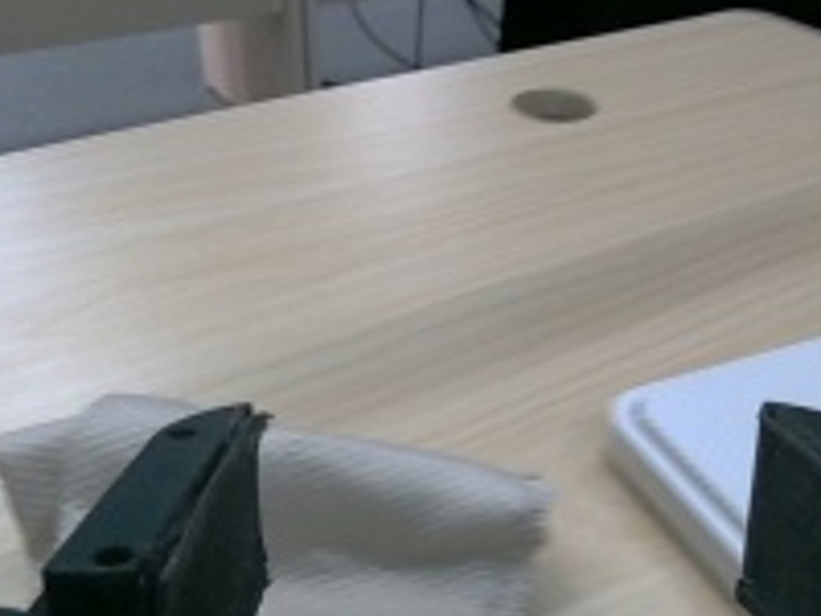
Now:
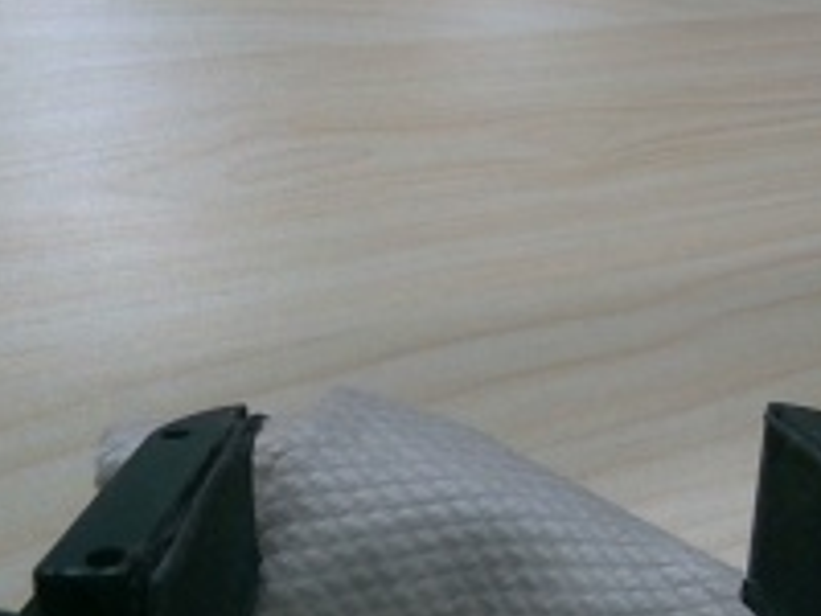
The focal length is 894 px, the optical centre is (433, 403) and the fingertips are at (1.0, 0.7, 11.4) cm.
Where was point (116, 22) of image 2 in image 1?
[22, 244]
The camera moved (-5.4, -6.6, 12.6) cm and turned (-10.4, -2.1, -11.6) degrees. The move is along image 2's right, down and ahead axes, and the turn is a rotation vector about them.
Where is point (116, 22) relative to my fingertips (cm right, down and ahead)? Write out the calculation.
Match in image 1: (22, 244)
Lens distortion: small
Without the rotation = (22, 244) rotated by (10.4, 2.1, 11.6) degrees = (97, -8)
Shift in y = -8 - 22 = -30 px
Pixels from centre = -8 - 403 = -411 px
Depth = (focal length * move down - pixels from centre * move ahead) / shift = (894 * (-6.6) - (-411) * 12.6) / (-30) = (-5900.4 - (-5178.6)) / (-30) = -721.8 / (-30) = 24.1 cm
Right of the camera = (x - centre x) * depth / focal length = (116 - 433) * 24.1 / 894 = -8.5 cm
Down from the camera = (y - centre y) * depth / focal length = (22 - 403) * 24.1 / 894 = -10.3 cm
From the fingertips = (right, down, depth) - fingertips = (-8.5, -10.3, 24.1) - (1.0, 0.7, 11.4) = (-9.5, -11.0, 12.7) cm
Between the fingers? no
